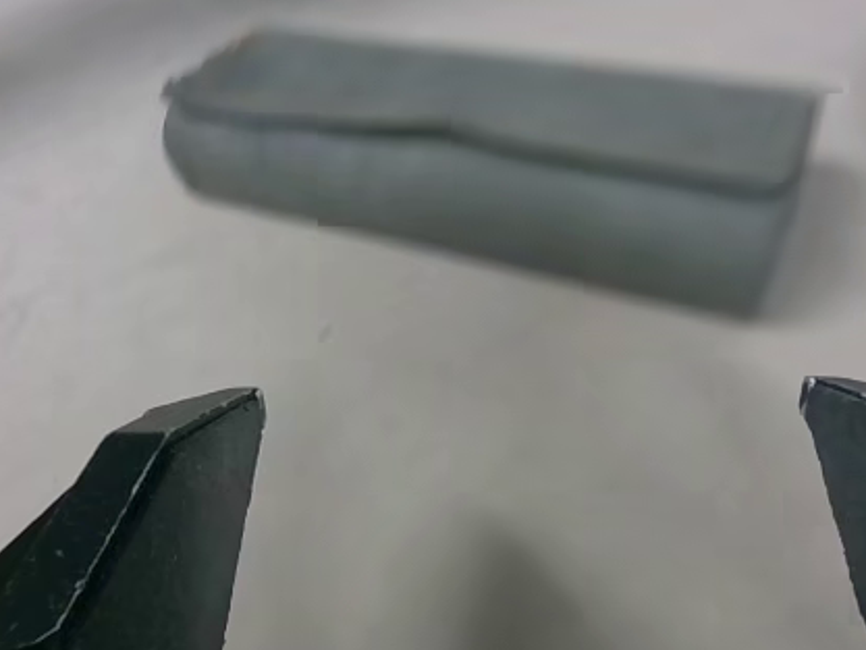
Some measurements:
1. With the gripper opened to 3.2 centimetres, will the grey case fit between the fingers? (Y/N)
N
